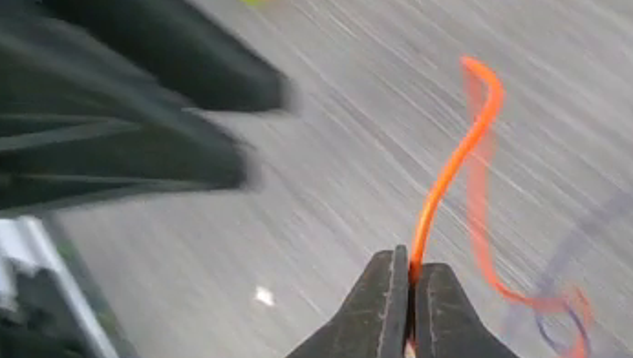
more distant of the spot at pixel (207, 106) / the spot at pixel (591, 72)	the spot at pixel (591, 72)
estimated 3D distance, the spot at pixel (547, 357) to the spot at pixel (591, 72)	0.17 m
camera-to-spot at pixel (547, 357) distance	0.41 m
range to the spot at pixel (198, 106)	0.26 m
